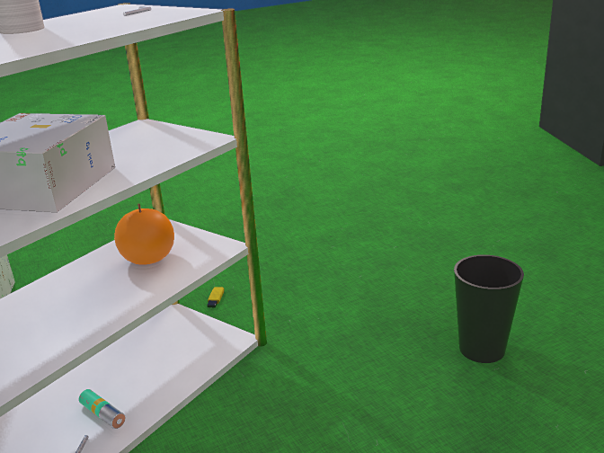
distance from camera to the battery at 102,408? Roughly is fine.
28 inches
How far off is the plug at 215,297 from whoever took this picture? Roughly is fine.
37 inches
How far into the scene is the box at 32,162, counting from the camera? Roughly is fine.
22 inches
